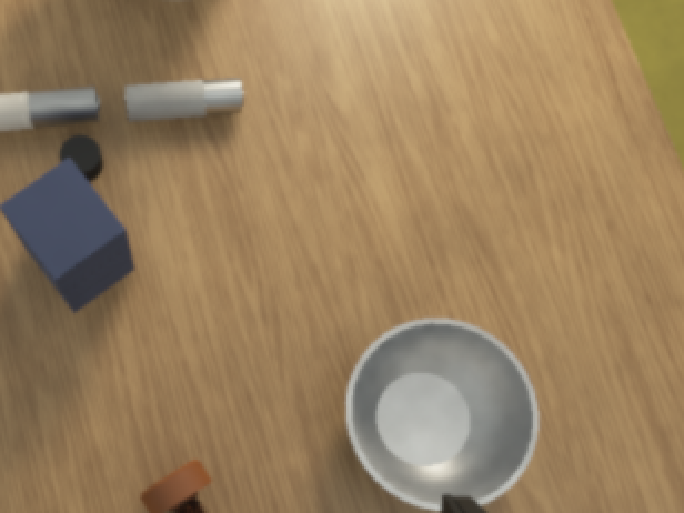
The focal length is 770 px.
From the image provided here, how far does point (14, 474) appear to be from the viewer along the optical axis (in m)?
0.399

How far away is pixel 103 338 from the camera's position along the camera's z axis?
432 mm

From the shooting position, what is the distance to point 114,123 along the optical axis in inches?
18.70

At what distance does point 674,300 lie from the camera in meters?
0.509

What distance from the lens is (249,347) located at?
0.448 m

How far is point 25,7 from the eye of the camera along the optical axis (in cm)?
48.7

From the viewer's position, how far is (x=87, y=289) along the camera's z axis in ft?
1.366

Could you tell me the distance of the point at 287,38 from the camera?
1.690ft

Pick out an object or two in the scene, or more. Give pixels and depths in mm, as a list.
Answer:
- bowl [440,414]: 454 mm
- block [69,234]: 377 mm
- battery [183,98]: 467 mm
- cap [83,156]: 448 mm
